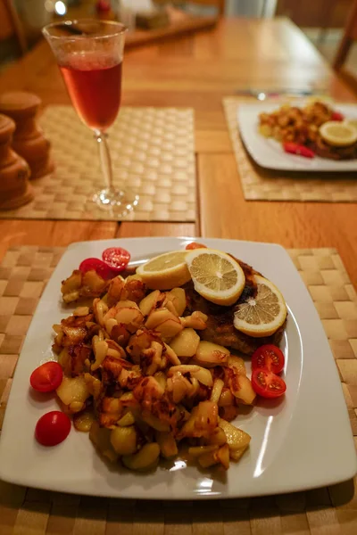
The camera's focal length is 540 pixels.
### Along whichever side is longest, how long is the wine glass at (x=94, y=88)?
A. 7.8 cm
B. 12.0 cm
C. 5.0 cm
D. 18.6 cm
D

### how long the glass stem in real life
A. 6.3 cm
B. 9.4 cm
A

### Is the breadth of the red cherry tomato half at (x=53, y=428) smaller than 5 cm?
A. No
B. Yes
B

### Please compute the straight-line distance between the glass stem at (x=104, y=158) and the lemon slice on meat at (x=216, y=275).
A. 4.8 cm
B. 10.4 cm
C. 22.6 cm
C

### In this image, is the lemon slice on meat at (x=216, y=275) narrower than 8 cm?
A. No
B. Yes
B

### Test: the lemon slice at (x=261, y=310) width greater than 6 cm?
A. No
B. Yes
A

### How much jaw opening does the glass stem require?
1.1 cm

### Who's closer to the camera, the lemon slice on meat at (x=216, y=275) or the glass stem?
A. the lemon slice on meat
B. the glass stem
A

